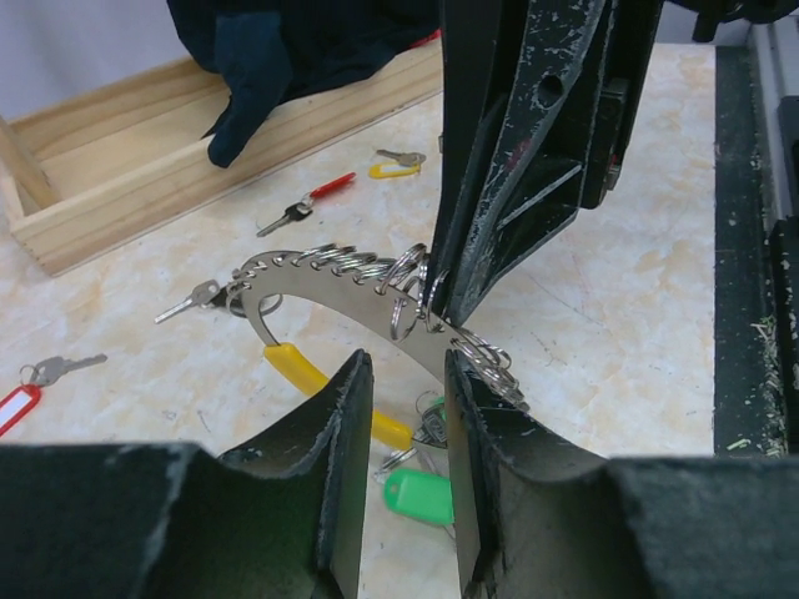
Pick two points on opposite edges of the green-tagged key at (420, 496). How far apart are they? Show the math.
True size: about 2.3 cm
Endpoints: (414, 518), (427, 473)
Apparent size = sqrt((427 - 414)^2 + (518 - 473)^2) = 47 px
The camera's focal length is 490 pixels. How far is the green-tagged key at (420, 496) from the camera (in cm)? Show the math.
Distance = focal length * true size / apparent size = 490 * 2.3 / 47 = 24.0 cm
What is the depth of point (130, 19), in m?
0.640
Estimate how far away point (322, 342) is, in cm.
33.6
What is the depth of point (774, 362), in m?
0.302
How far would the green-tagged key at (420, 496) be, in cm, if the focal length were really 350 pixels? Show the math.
Distance = focal length * true size / apparent size = 350 * 2.3 / 47 = 17.1 cm
